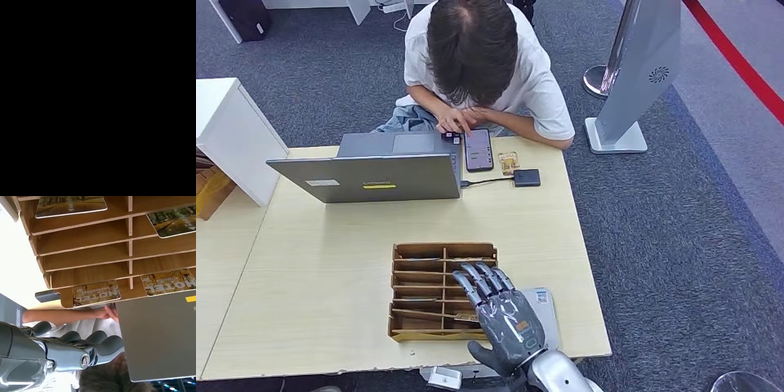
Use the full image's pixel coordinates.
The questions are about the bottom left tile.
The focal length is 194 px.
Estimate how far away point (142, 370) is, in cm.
32.8
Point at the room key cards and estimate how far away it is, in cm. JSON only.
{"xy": [71, 203], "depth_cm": 15.3}
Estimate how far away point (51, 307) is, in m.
0.658
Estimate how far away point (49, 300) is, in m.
0.563
